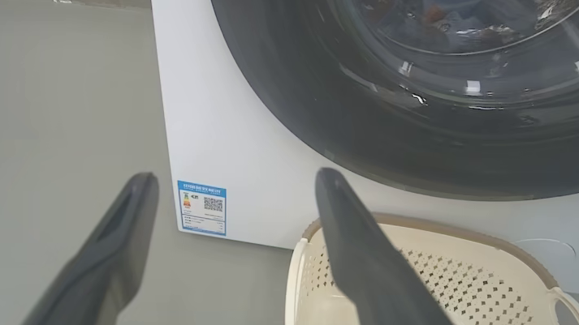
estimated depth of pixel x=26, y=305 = 497 mm
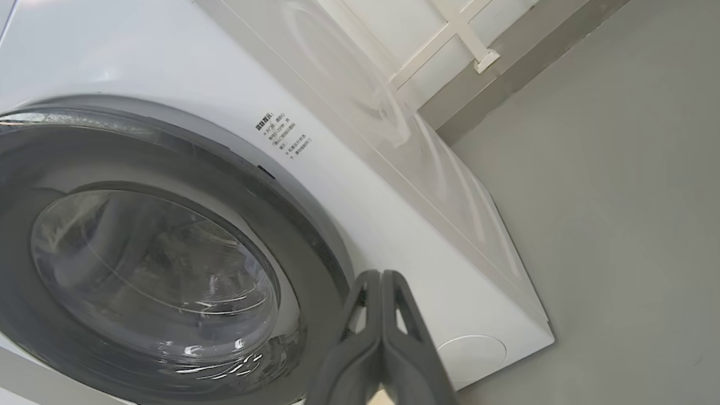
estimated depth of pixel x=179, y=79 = 343 mm
